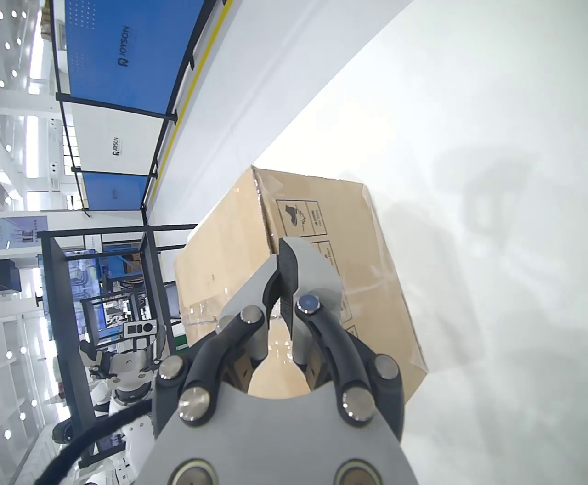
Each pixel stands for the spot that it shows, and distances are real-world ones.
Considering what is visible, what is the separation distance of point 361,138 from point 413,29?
118mm

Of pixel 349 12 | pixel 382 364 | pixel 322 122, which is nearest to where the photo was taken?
pixel 382 364

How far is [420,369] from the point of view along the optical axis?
233 mm

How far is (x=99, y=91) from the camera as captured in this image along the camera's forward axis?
2.010 meters

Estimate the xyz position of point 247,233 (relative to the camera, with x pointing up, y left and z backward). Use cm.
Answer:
(0.9, 3.4, -19.6)

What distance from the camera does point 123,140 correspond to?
2.676 metres

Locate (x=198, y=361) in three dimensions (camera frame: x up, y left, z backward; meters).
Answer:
(-0.035, 0.026, -0.066)

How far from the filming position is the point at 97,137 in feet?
8.254

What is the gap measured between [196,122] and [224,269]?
2414 mm

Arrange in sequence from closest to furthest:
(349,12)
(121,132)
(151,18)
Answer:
(349,12), (151,18), (121,132)

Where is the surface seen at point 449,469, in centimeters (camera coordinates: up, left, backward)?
(-25.8, -19.0, -23.0)

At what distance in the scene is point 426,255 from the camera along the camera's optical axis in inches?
9.14

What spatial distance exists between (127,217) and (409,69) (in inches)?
186.06

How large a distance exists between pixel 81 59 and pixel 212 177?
1.553m

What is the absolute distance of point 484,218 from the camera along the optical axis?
0.188m

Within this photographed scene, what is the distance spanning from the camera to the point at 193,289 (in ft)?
1.106

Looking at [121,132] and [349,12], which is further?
[121,132]

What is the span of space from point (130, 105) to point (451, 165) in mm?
3073

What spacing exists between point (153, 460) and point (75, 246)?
4.600 meters

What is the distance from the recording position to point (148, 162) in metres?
3.111

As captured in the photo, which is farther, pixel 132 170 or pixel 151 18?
pixel 132 170

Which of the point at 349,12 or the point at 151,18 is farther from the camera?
the point at 151,18

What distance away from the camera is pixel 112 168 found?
9.886ft
